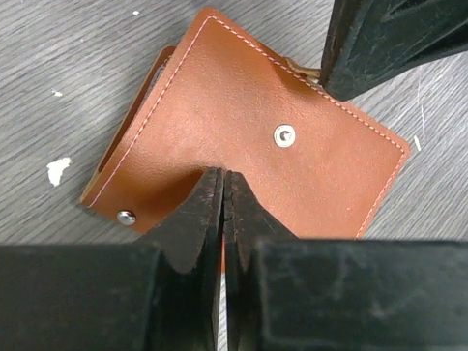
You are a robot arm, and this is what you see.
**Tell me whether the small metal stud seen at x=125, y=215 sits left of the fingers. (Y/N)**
Y.

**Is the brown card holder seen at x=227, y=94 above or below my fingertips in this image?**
Above.

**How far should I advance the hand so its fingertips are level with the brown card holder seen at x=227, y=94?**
About 1.0 inches.

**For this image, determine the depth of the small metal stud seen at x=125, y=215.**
About 5.5 inches.

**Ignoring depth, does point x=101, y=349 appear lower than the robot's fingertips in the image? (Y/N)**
Y.

